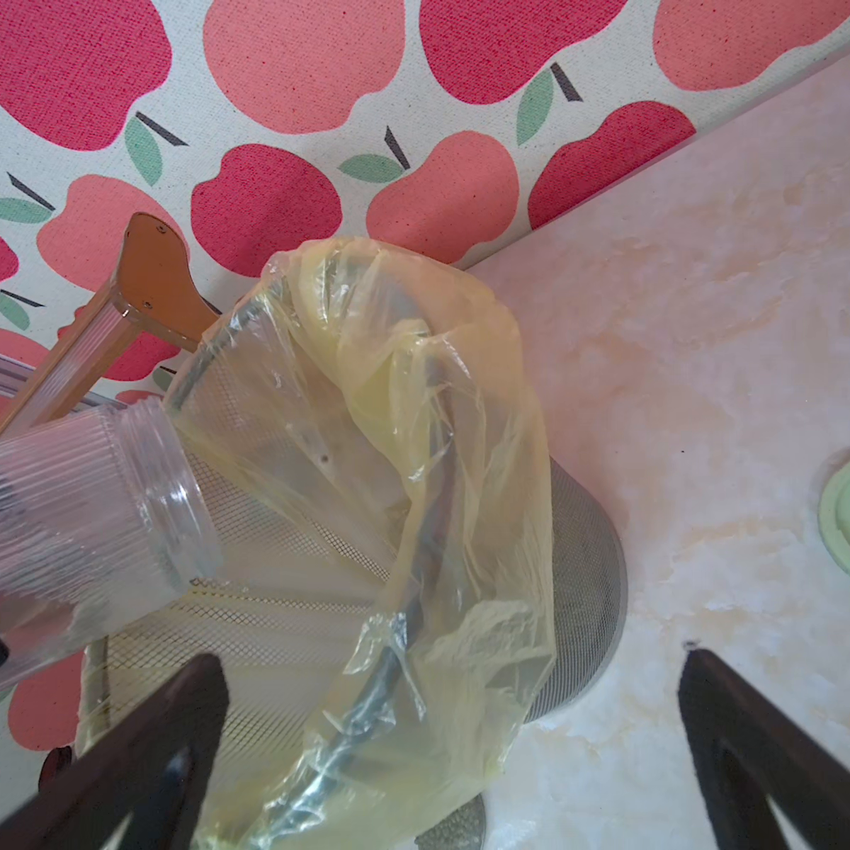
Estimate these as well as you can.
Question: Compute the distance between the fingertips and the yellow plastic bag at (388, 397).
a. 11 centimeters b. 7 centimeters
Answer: a

